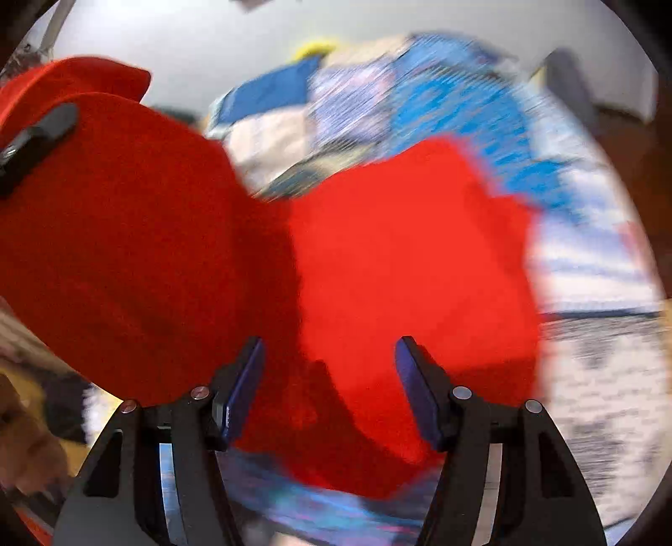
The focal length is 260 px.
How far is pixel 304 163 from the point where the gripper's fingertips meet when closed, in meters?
0.268

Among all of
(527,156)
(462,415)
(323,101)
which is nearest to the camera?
(462,415)

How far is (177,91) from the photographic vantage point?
1.069 metres

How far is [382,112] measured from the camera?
0.311 m

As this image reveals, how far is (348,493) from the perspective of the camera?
12.3 cm

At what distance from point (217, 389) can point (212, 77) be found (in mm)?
1603

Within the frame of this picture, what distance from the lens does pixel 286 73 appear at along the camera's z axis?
0.445 m

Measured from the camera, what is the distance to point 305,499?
128 mm

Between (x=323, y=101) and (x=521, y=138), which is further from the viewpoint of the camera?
(x=323, y=101)

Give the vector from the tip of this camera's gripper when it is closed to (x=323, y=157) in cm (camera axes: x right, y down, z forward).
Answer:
(-0.7, -18.8, 17.4)

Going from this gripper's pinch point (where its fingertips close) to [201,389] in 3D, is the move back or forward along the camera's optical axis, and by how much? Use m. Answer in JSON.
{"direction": "back", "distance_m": 0.056}

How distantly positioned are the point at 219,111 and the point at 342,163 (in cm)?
39.4

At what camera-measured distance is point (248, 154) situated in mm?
425

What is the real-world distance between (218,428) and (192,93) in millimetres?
1723

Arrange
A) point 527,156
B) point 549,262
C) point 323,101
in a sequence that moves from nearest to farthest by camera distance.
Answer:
1. point 549,262
2. point 527,156
3. point 323,101

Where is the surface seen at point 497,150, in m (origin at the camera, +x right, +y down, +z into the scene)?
(0.223, -0.166, 0.256)

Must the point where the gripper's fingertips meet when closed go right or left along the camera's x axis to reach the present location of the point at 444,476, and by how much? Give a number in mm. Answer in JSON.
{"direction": "right", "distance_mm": 27}

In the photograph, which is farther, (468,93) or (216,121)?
(216,121)

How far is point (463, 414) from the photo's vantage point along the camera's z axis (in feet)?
0.203

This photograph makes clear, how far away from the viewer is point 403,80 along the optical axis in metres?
0.315

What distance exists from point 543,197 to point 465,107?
0.165 metres

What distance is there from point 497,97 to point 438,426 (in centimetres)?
41.9

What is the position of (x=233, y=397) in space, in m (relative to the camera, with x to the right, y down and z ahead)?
(-0.030, 0.039, 0.073)

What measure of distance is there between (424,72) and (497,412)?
42.9 cm

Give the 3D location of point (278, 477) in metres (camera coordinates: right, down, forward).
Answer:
(-0.035, 0.142, 0.141)

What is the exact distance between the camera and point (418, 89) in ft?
0.926
